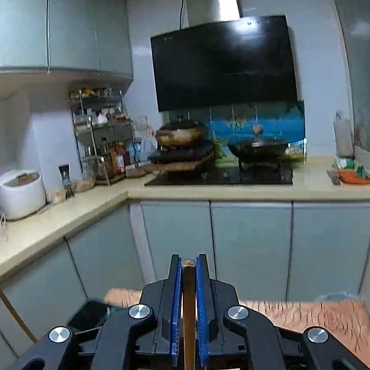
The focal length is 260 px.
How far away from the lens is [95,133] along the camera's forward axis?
58.42 inches

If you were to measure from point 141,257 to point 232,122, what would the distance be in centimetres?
97.4

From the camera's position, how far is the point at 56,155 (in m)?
1.305

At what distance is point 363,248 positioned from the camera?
0.904m

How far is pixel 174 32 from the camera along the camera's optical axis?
1.382 m

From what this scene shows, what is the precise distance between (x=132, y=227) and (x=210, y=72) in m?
0.986

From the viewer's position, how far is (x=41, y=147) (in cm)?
120.7

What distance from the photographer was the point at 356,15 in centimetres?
78.6

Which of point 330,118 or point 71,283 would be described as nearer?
point 71,283

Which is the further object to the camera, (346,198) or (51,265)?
(346,198)

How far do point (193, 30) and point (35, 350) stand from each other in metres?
1.618

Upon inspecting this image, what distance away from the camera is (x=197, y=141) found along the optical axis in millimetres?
1350

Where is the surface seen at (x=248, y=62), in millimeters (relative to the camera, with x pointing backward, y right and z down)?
(-1291, 351, -695)

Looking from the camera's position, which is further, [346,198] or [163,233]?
[163,233]

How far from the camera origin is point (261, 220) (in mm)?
1060

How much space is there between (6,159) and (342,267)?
1.864 metres

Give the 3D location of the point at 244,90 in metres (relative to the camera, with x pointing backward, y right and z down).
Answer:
(-1.351, 0.331, -0.535)
